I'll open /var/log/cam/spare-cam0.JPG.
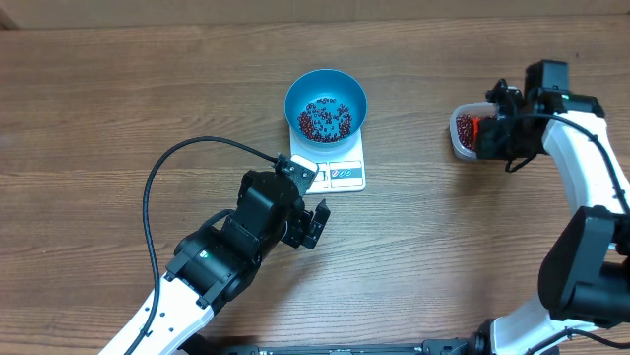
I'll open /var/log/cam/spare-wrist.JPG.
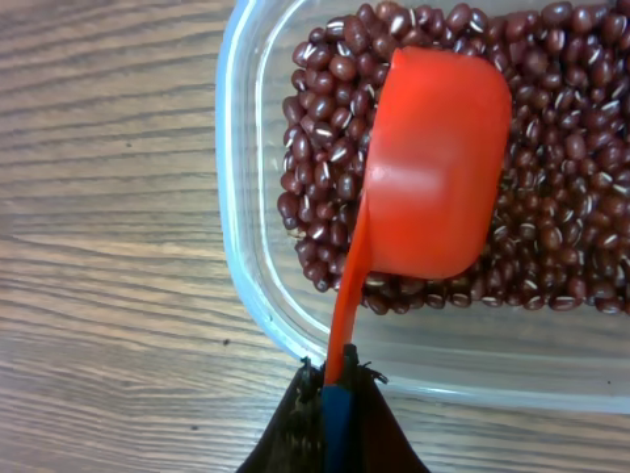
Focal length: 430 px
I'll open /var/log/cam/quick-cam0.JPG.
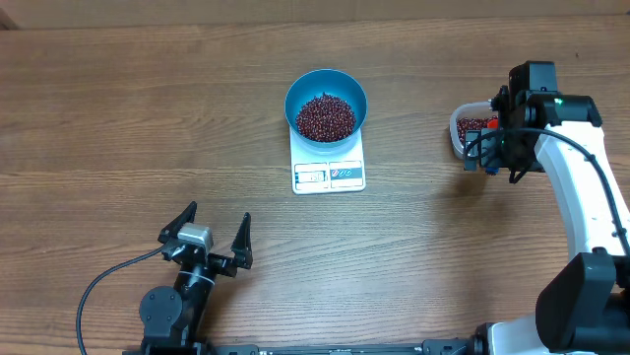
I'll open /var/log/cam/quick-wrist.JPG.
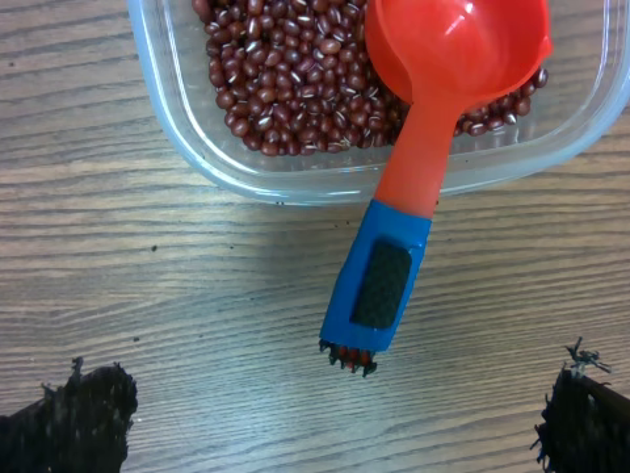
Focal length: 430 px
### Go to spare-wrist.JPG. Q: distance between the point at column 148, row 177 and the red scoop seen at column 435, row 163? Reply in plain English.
Approximately 14.7 cm.

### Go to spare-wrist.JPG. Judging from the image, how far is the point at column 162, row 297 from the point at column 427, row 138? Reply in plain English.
The distance is about 15.8 cm.

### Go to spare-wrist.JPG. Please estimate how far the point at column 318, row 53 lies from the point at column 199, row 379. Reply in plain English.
Roughly 16.2 cm in a straight line.

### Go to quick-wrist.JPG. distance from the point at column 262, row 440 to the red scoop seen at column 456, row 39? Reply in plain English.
That's roughly 22.7 cm.

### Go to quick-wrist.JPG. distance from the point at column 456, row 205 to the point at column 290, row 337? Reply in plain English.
Best guess: 11.2 cm.

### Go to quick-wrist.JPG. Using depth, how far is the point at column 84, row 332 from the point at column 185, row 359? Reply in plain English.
It's about 5.3 cm.

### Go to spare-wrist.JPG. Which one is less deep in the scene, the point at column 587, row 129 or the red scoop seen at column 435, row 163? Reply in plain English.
The red scoop seen at column 435, row 163 sits closer.

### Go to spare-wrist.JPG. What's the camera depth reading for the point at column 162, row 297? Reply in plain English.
20.9 cm from the camera.

